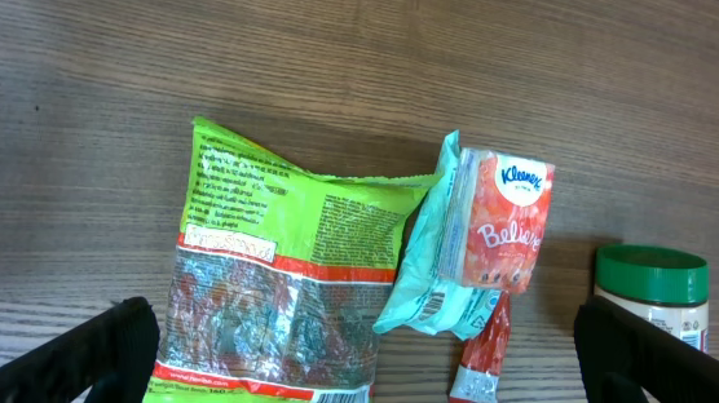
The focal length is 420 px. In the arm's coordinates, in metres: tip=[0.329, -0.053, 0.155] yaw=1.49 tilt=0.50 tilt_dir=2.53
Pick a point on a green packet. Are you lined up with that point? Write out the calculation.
Green packet: at (291, 234)
Spot straight below the gripper: (298, 223)
Gap right in the picture ≈ -0.004 m
Gap up in the picture ≈ -0.005 m
Picture right, in the arm's axes = (cos(yaw), sin(yaw)) = (cos(1.49), sin(1.49)) = (0.081, 0.997)
Picture up, in the arm's axes = (-sin(yaw), cos(yaw)) = (-0.997, 0.081)
Move = gap right · picture right + gap up · picture up = -0.004 · (0.081, 0.997) + (-0.005) · (-0.997, 0.081) = (0.005, -0.004) m
New position = tip + move = (0.329, -0.053) + (0.005, -0.004) = (0.334, -0.057) m
Length of the move = √(0.005² + (-0.004)²) = 0.006 m
Lined up (within 0.02 m)? 0.006 < 0.02, so yes
